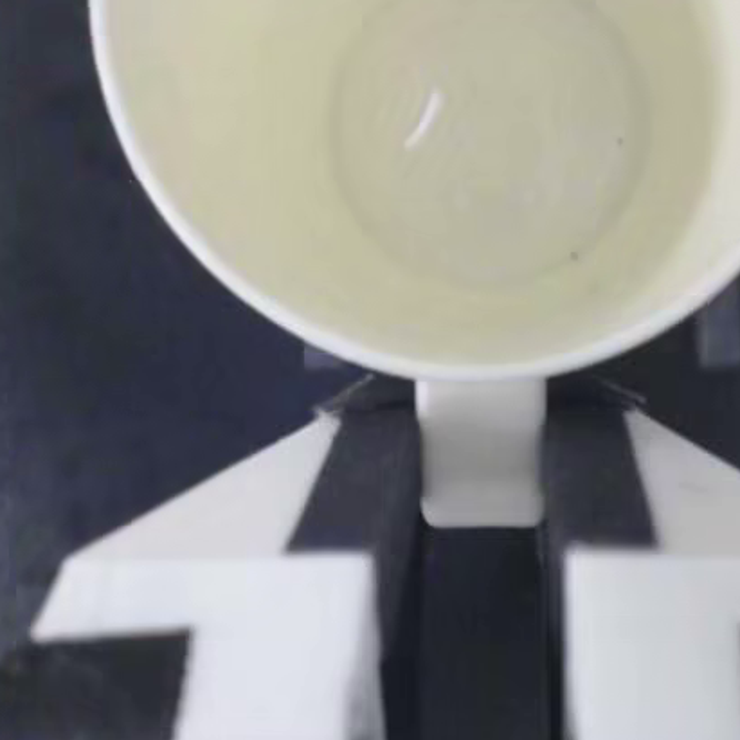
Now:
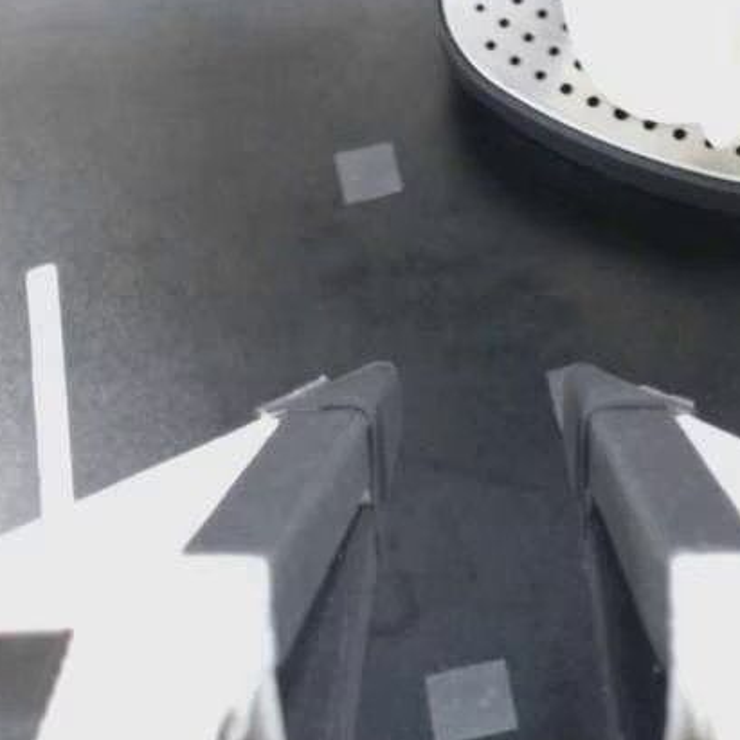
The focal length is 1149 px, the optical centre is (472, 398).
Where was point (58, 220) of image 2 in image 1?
out of view
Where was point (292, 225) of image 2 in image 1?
[16, 17]
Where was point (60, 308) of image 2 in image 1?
out of view
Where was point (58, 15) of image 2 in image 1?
out of view
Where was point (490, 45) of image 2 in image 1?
out of view
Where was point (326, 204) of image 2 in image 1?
out of view
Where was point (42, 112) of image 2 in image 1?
out of view
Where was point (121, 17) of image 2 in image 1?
out of view
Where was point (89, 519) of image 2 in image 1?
on the gripper
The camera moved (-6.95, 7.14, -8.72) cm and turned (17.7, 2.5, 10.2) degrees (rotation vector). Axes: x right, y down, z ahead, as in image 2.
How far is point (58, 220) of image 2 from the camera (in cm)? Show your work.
In image 1: out of view, so can't triangulate
Estimated depth: about 37.0 cm
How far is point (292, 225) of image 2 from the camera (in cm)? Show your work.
In image 1: (16, 17)
Lens distortion: small
Without the rotation = (16, 17) rotated by (-17.7, -2.5, -10.2) degrees = (-51, 468)
Parallax in x = -51 - 292 = -343 px
Pixels from centre = -51 - 472 = -523 px
Depth = (focal length * move right - pixels from centre * move ahead) / parallax = (1149 * (-6.95) - (-523) * (-8.72)) / (-343) = (-7985.55 - 4560.56) / (-343) = -12546.11 / (-343) = 36.6 cm
